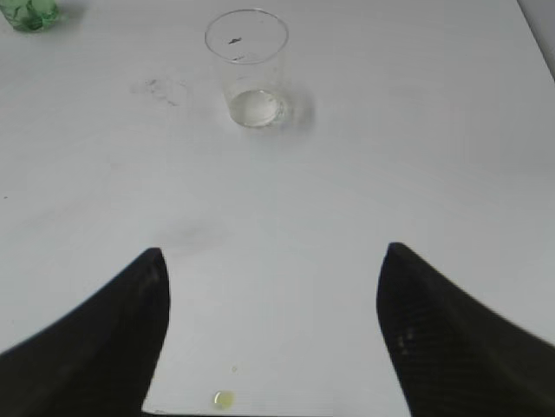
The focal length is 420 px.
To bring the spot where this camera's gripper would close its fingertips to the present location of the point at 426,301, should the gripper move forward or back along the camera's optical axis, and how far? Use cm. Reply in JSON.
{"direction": "back", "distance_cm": 2.9}

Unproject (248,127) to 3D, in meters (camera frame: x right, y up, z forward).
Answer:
(-0.032, 0.066, 0.432)

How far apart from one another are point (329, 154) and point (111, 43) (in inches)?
11.73

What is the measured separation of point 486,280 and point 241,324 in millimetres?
197

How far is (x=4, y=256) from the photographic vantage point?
0.359 meters

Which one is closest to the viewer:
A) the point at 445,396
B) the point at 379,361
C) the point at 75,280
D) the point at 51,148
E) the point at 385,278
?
the point at 445,396

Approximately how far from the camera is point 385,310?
117 millimetres

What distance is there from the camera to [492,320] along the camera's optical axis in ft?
0.271

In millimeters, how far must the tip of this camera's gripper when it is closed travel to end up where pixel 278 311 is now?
221

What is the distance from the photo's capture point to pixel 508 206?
37.8cm

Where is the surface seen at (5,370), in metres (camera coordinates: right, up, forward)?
(-0.042, -0.027, 0.065)

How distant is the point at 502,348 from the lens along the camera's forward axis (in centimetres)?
7.2

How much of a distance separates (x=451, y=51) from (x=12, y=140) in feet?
1.565

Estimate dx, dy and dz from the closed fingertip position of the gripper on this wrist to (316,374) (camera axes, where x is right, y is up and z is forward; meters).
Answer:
(0.028, -0.105, 0.186)

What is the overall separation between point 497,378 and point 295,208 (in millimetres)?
316

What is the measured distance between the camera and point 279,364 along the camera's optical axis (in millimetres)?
312

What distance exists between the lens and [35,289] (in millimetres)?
343

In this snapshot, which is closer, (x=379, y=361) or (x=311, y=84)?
(x=379, y=361)

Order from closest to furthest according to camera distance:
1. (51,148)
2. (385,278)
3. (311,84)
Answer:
(385,278) → (51,148) → (311,84)

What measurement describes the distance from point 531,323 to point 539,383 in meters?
0.314

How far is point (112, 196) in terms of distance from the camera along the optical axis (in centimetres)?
38.9

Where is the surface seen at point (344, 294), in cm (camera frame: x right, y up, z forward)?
(5.2, -8.1, 33.8)

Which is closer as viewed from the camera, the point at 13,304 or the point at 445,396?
the point at 445,396

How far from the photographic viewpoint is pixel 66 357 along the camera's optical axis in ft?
0.226

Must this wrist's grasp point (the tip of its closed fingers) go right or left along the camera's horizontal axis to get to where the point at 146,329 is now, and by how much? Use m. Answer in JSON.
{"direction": "left", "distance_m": 0.030}

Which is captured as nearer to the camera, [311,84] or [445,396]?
[445,396]

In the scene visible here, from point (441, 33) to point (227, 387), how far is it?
444mm
